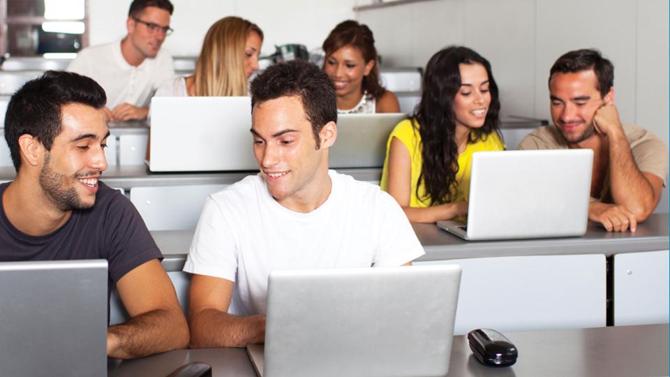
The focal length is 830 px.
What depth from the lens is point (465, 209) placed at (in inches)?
90.2

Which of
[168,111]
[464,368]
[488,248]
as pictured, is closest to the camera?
[464,368]

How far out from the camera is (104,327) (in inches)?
42.1

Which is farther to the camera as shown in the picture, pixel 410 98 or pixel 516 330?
pixel 410 98

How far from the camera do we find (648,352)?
1.36 metres

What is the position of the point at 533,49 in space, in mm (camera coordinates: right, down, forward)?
(967, -675, 4055)

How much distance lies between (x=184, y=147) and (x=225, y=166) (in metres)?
0.15

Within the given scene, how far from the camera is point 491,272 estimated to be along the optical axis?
79.7 inches

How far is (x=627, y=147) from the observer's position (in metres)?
2.50

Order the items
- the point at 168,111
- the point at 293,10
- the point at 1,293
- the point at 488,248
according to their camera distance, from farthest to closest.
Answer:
the point at 293,10
the point at 168,111
the point at 488,248
the point at 1,293

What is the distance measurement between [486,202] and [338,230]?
42 centimetres

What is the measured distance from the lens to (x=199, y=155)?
104 inches

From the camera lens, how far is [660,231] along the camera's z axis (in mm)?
2191

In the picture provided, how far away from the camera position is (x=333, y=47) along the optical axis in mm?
3705

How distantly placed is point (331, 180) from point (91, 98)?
21.5 inches

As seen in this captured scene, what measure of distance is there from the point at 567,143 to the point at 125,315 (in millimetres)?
1587

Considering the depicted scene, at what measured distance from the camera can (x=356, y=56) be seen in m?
3.69

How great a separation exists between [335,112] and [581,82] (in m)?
1.07

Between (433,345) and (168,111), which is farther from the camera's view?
(168,111)

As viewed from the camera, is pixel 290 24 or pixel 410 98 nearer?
pixel 410 98

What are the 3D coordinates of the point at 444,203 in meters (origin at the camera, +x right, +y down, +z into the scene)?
(0.35, 0.05, 2.64)

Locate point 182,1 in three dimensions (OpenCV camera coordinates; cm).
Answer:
(-119, -146, 647)

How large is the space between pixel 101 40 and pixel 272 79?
5.02 meters
